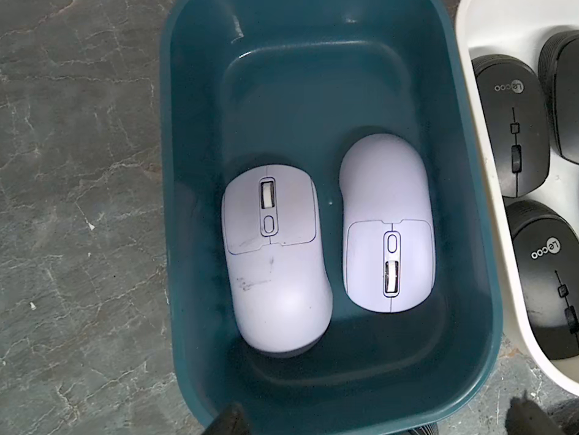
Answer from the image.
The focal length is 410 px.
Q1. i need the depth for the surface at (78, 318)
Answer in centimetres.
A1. 29.1 cm

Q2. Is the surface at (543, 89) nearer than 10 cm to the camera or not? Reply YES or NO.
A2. NO

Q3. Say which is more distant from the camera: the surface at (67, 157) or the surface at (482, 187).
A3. the surface at (67, 157)

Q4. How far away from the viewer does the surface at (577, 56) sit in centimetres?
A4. 24.9 cm

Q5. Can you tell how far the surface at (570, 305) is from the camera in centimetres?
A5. 22.9 cm

